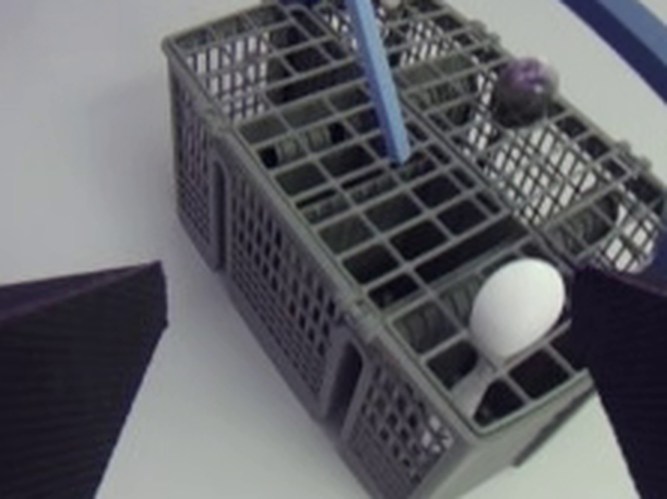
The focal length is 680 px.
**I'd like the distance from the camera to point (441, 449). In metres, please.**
~0.213 metres

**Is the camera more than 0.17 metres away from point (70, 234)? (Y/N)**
Y

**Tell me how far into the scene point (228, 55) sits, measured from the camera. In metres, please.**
~0.286 metres

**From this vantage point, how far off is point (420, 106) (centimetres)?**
~28.0 centimetres

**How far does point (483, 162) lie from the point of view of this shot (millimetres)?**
~264 millimetres

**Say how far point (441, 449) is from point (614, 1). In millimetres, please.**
~148 millimetres

